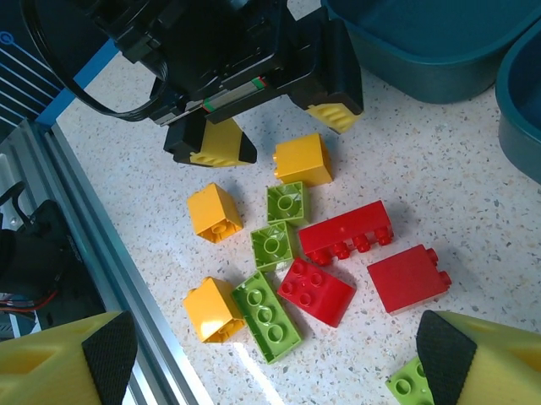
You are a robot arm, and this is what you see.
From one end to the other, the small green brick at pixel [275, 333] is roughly 63mm.
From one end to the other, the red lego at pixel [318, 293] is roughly 49mm.
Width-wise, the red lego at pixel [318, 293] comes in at 30mm.
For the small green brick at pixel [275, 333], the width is 30mm.
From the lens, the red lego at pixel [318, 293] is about 236mm away.
